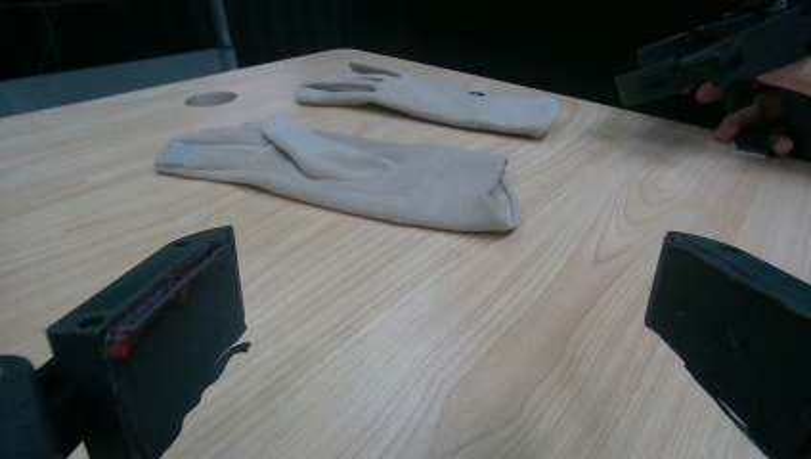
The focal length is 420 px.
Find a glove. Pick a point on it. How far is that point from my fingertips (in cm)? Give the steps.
Where the fingertips would meet: pixel (441, 257), depth: about 11.4 cm
Glove: pixel (507, 113), depth: about 34.3 cm
Ahead = object depth - fingertip depth = 34.3 - 11.4 = 22.9 cm
Right of the fingertips: about 7.5 cm
Down from the fingertips: about -10.4 cm
Distance = sqrt(ahead^2 + right^2 + down^2) = sqrt(22.9^2 + 7.5^2 + (-10.4)^2) = 26.2 cm
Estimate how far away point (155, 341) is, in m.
0.06
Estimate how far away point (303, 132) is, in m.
0.28
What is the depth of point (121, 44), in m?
1.36
